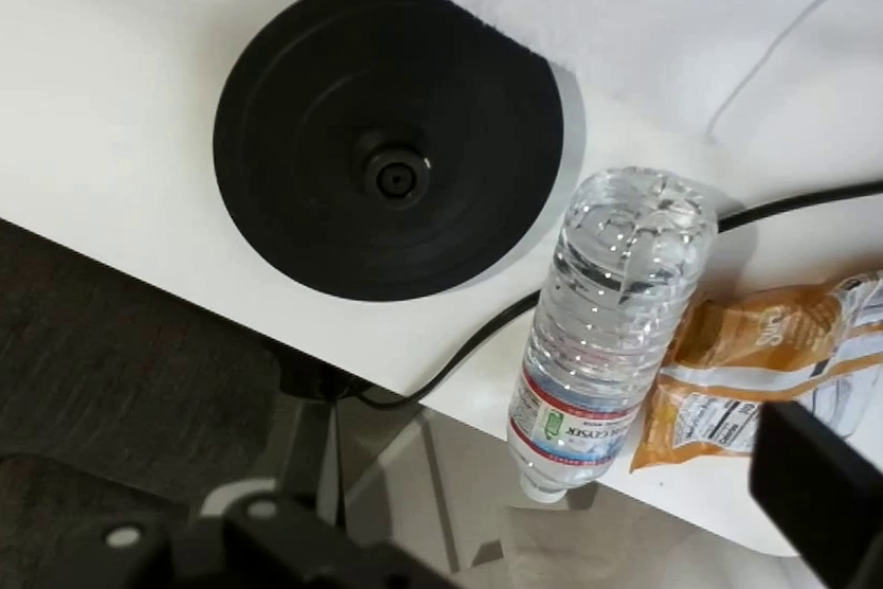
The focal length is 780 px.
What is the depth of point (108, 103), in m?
0.313
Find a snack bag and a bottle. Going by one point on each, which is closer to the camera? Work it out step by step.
Snack bag: at (788, 345), depth ≈ 39.8 cm
Bottle: at (636, 234), depth ≈ 31.2 cm
Depths: 31.2 < 39.8
Closer to the camera: bottle
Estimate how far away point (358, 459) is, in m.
1.768
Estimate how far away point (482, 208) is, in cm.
34.4
